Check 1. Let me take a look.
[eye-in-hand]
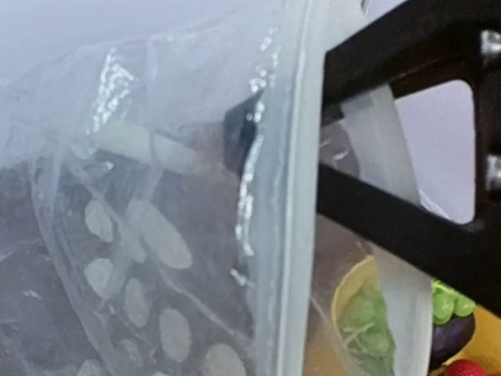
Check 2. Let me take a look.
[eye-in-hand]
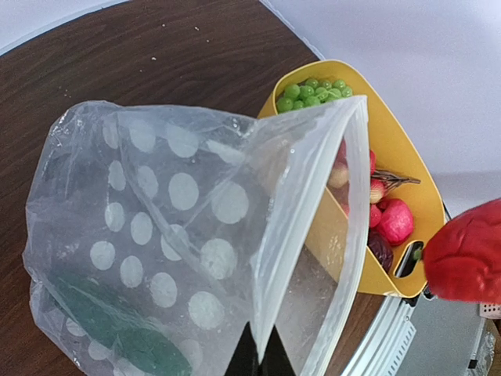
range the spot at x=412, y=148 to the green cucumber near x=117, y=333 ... 45 centimeters
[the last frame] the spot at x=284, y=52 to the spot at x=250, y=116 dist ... 20 centimeters
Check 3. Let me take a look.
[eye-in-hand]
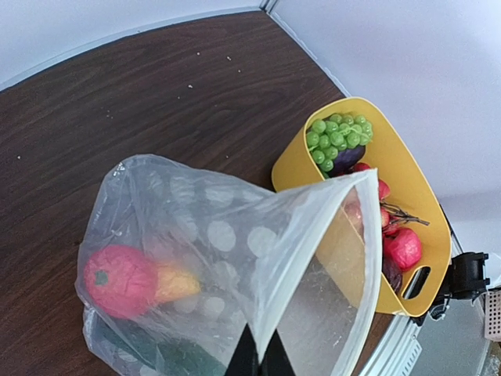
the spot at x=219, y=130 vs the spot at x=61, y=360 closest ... the spot at x=61, y=360
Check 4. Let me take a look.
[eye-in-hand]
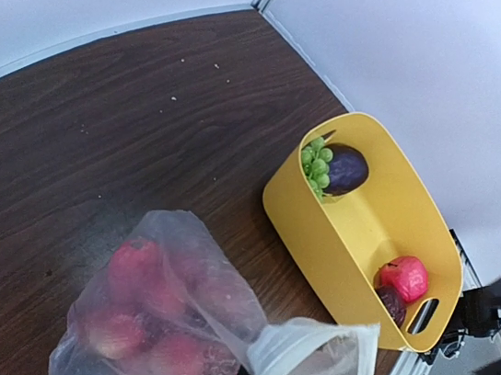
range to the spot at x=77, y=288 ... 28 centimeters
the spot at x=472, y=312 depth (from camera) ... 40 centimeters
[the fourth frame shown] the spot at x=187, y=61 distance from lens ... 47 centimeters
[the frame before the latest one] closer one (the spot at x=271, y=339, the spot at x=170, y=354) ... the spot at x=271, y=339
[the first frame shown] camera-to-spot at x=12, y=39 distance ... 37 centimeters
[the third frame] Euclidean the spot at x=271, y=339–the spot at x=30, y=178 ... 34 centimeters
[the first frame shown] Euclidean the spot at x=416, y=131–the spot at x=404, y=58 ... 56 centimeters
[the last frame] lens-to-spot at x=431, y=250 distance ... 43 centimeters
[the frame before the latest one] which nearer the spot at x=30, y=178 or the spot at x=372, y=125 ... the spot at x=30, y=178
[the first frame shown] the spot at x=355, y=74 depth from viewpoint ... 8 centimeters
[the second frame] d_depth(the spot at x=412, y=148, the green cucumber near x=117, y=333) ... 14 centimeters
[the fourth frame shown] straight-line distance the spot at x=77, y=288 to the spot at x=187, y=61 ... 37 centimeters
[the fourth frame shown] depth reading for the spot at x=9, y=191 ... 28 centimeters
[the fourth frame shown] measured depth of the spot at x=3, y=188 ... 28 centimeters
